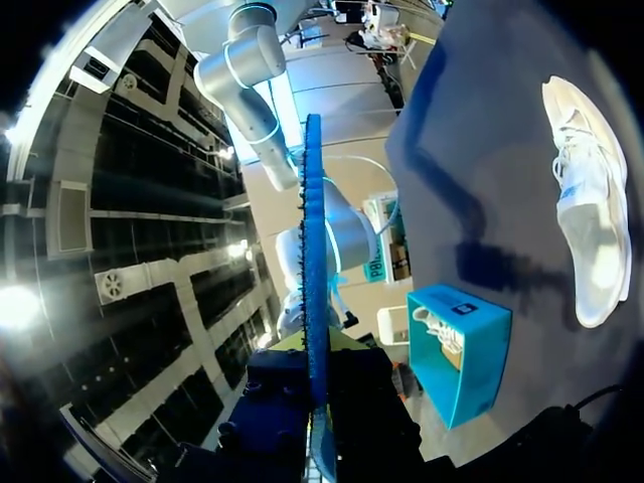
1. Checking: how far is pixel (268, 69) from my camera right now? Measure in feet.
0.9
2. Find the distance between pixel (154, 273) and the camera. Measure in feet.
11.5
3. Is it pixel (434, 161) or pixel (168, 120) that's closer to the camera?
pixel (434, 161)
